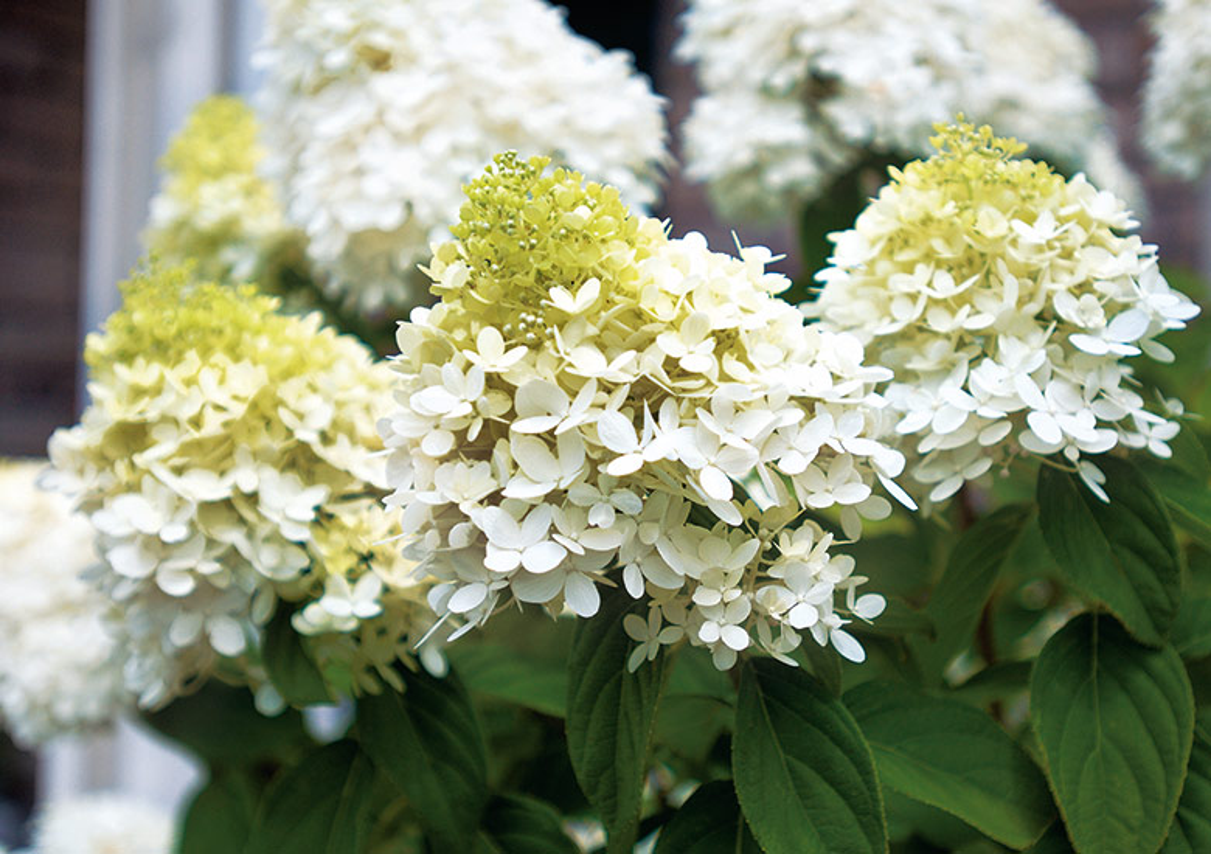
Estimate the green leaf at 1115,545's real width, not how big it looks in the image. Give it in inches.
Maybe 1.7in.
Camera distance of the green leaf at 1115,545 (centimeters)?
It's about 56.0cm away.
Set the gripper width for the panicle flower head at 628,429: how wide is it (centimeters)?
15.4cm
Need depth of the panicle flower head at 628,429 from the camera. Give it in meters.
Its depth is about 0.488m.
